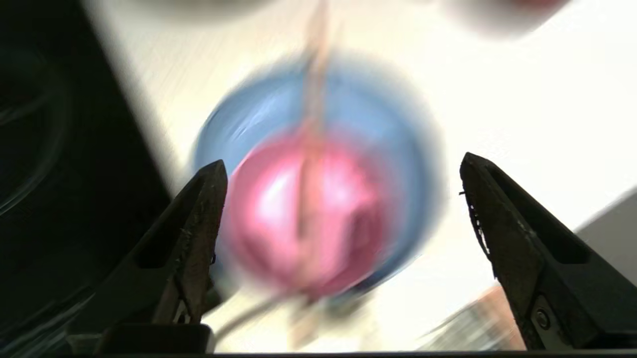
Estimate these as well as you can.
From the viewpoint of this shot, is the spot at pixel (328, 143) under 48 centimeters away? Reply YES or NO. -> YES
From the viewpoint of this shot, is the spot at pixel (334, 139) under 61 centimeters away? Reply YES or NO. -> YES
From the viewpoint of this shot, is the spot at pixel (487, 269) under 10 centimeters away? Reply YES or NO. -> NO
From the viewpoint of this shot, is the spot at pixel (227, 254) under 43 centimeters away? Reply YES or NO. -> YES
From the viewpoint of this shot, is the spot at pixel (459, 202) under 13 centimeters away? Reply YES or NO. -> NO
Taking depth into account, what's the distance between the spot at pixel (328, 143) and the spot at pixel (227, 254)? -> I get 0.120 meters.
